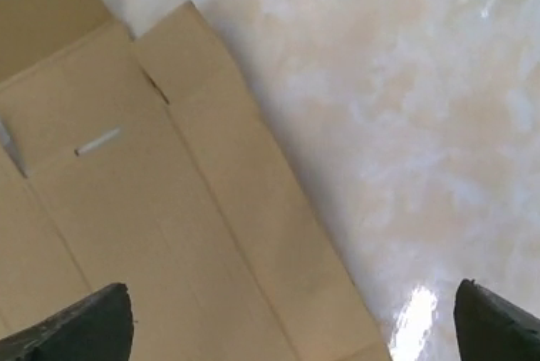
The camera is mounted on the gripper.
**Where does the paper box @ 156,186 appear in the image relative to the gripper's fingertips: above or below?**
Above.

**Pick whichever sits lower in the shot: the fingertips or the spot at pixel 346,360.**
The spot at pixel 346,360.

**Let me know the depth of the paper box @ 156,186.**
0.323 metres.

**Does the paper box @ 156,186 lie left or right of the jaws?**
Left.

